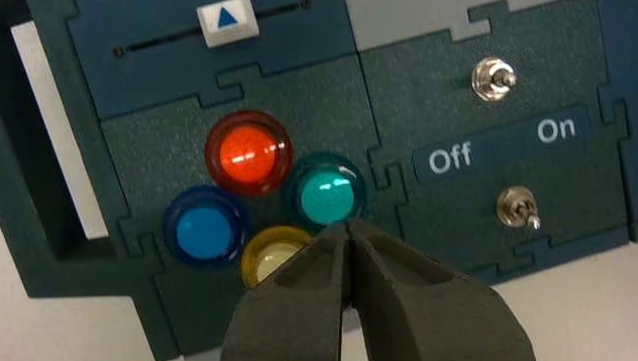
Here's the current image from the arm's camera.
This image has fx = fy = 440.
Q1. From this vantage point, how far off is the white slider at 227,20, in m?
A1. I'd say 0.142 metres.

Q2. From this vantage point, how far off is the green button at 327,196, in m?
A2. I'd say 0.163 metres.

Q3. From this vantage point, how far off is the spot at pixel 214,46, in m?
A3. I'd say 0.157 metres.

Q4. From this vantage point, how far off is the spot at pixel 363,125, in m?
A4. I'd say 0.169 metres.

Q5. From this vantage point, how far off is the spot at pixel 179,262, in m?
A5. I'd say 0.170 metres.

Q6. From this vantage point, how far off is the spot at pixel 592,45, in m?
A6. I'd say 0.173 metres.

